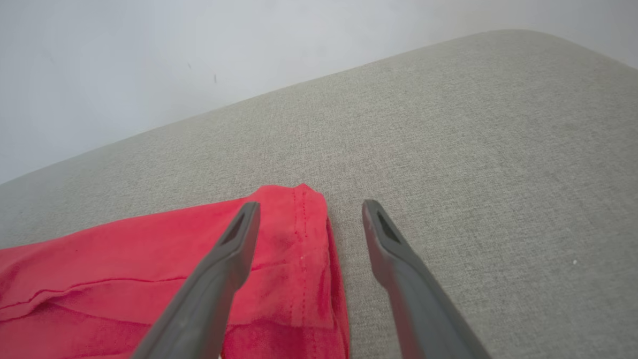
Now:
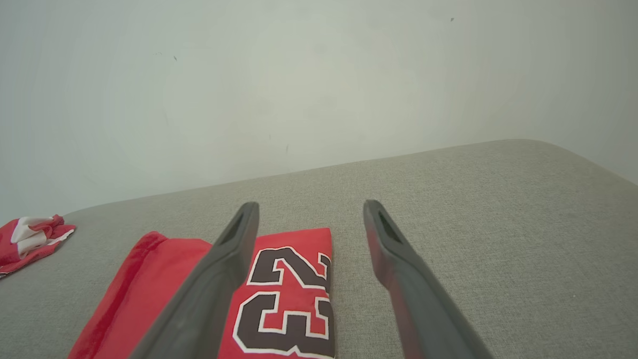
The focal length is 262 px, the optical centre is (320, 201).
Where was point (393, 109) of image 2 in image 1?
[338, 6]
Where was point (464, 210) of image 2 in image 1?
[417, 135]
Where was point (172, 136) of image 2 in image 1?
[65, 82]
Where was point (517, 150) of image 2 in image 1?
[496, 43]
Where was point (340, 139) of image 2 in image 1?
[277, 57]
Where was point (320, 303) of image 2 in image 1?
hidden
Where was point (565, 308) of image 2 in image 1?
[560, 284]
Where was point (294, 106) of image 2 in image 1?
[205, 17]
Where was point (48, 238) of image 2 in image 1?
out of view
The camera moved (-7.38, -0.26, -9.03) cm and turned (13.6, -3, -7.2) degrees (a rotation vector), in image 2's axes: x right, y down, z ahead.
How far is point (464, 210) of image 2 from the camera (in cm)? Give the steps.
In image 1: (417, 135)
Lens distortion: small
Without the rotation = (417, 135) rotated by (-13.6, 3, 7.2) degrees = (434, 211)
Shift in x = 434 - 464 = -30 px
Pixels from centre = 434 - 320 = 114 px
Depth = (focal length * move right - pixels from centre * move ahead) / shift = (262 * (-7.38) - 114 * (-9.03)) / (-30) = (-1933.56 - (-1029.42)) / (-30) = -904.14 / (-30) = 30.1 cm
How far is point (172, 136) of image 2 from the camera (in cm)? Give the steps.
In image 1: (65, 82)
Lens distortion: too large to triangulate
Depth: about 64.1 cm
